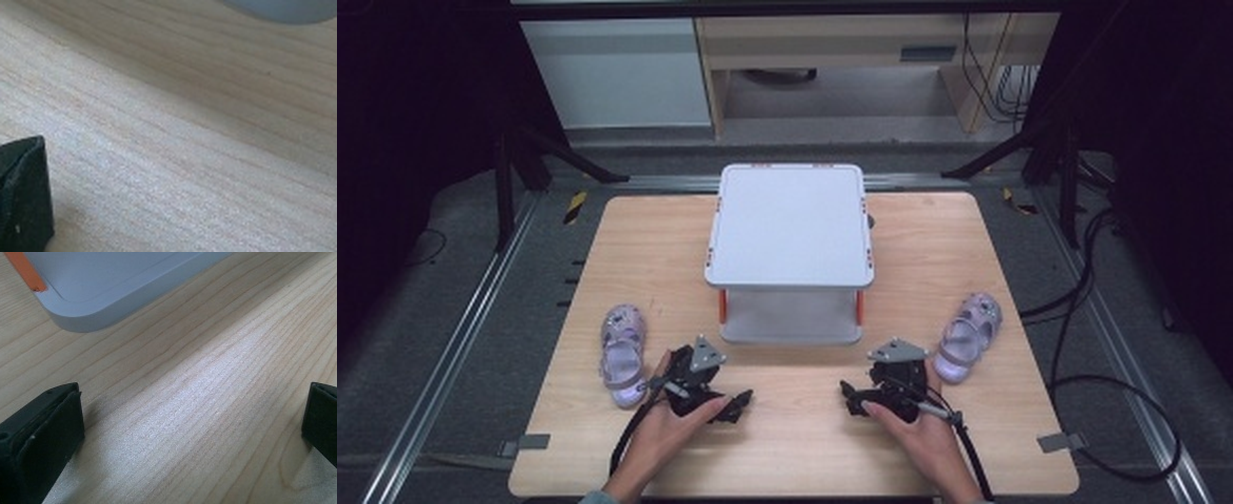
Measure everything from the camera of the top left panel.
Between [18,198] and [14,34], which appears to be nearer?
[18,198]

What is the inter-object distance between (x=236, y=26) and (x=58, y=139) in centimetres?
6.0

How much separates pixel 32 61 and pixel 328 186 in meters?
0.09

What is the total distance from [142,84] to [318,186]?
0.173 feet

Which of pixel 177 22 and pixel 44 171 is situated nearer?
pixel 44 171

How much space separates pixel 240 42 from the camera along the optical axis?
121 mm

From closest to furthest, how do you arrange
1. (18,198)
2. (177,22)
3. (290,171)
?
1. (18,198)
2. (290,171)
3. (177,22)

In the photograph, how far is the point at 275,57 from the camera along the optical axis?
0.387 ft

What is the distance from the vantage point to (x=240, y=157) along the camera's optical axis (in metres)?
0.10

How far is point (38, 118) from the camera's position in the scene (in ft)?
0.37

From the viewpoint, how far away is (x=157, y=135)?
0.11 m

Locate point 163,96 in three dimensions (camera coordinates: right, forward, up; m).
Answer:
(-0.001, 0.114, 0.008)

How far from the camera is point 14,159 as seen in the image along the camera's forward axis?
0.07 meters

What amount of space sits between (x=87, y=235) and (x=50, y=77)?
4.6 centimetres

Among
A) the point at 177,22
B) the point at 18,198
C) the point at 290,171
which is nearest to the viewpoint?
the point at 18,198

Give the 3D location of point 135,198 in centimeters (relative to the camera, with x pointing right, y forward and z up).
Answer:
(-0.7, 10.1, -1.7)

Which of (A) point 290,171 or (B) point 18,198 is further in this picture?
(A) point 290,171

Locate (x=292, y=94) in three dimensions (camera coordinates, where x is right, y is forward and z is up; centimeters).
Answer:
(3.3, 11.2, 0.8)

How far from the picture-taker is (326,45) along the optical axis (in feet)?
0.39

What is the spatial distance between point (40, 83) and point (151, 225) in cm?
5.1

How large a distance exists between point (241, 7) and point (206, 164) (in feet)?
0.17

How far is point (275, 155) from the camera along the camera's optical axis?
0.10 meters

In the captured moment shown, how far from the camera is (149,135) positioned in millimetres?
109
